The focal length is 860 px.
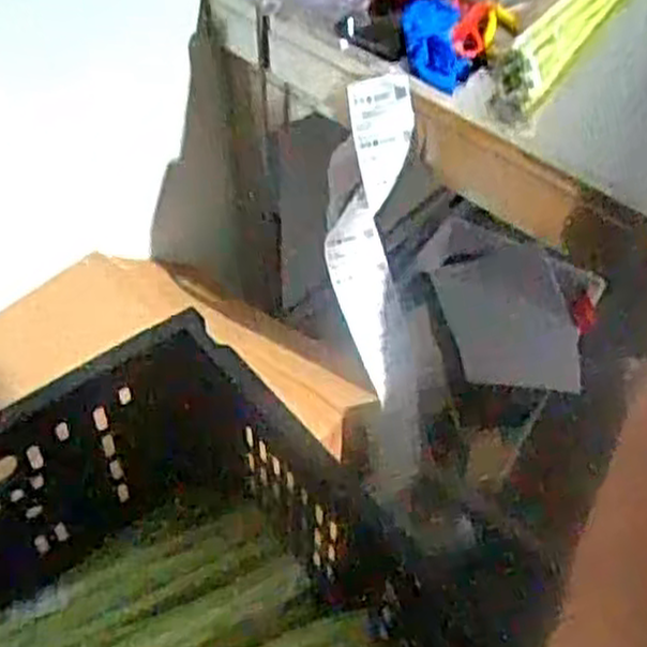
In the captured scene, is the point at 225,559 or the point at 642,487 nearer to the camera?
the point at 642,487

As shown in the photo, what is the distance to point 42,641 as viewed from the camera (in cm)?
57.0

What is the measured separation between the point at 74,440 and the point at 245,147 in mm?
621

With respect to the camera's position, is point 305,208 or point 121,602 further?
point 305,208

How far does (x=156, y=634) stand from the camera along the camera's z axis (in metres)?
0.581

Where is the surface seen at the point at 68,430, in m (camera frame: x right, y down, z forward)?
(-0.168, 0.071, 0.577)

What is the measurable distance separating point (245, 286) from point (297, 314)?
0.120 m

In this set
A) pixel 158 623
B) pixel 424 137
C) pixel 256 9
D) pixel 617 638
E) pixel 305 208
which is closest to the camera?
pixel 617 638

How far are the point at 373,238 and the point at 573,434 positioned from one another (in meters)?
0.451

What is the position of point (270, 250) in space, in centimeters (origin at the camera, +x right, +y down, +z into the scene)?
(-8.2, -11.4, 134.7)

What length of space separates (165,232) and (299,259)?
9.81 inches

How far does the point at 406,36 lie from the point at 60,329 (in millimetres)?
510

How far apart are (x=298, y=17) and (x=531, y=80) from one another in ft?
0.837

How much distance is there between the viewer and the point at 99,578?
0.599m

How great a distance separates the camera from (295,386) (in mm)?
868

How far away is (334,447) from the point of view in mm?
905

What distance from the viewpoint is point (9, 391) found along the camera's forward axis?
3.337 feet

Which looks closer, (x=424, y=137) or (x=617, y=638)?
(x=617, y=638)

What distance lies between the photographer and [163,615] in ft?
1.937

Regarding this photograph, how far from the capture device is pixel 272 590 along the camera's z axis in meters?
0.601

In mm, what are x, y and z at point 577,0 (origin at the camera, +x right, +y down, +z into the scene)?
(262, -332, 872)

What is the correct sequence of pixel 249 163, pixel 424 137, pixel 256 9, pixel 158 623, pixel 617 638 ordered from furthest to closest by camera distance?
pixel 249 163
pixel 256 9
pixel 424 137
pixel 158 623
pixel 617 638

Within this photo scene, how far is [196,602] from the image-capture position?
59.8 cm
